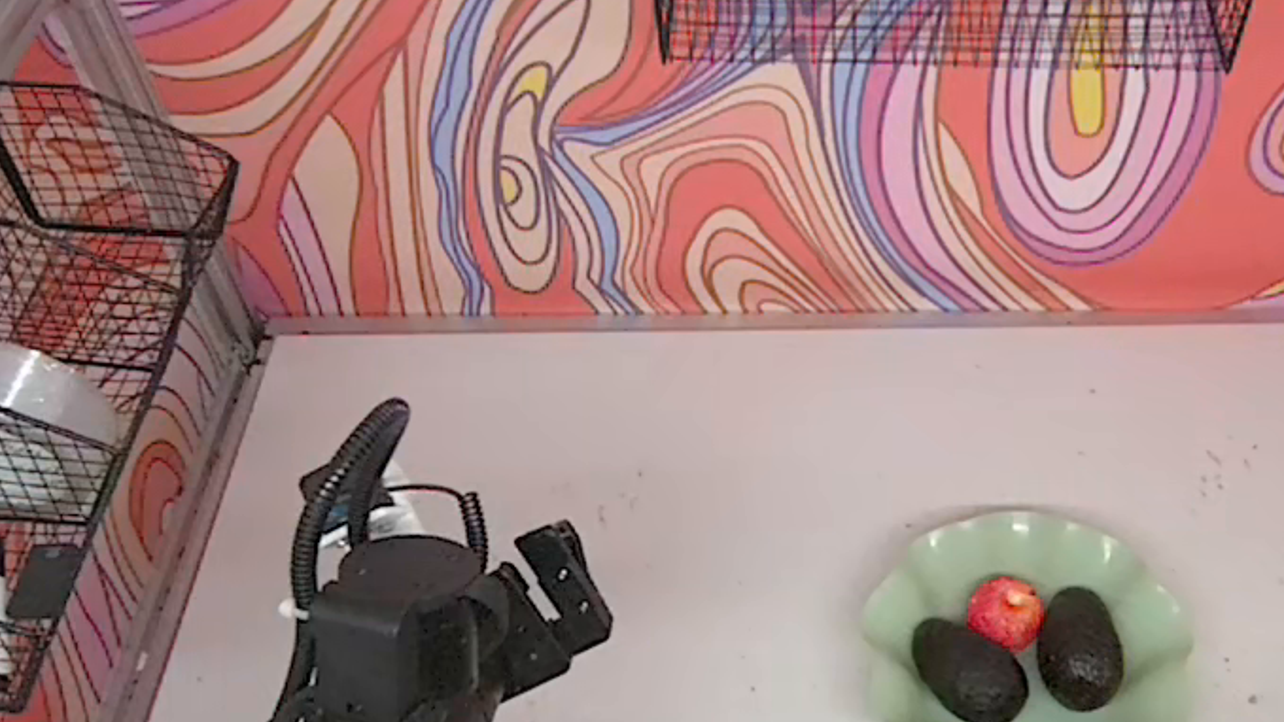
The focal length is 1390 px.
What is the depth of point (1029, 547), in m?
1.02
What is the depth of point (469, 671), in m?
0.61
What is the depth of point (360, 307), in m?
1.26
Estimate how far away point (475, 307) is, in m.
1.26
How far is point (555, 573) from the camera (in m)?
0.70
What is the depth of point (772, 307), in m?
1.27
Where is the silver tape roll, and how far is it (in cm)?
(63, 409), 74.8 cm
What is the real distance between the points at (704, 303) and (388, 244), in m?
0.28
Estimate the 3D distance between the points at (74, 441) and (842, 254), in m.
0.67
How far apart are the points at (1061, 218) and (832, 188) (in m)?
0.20
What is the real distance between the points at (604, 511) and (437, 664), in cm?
53.3
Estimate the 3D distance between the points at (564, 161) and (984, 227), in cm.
36.3
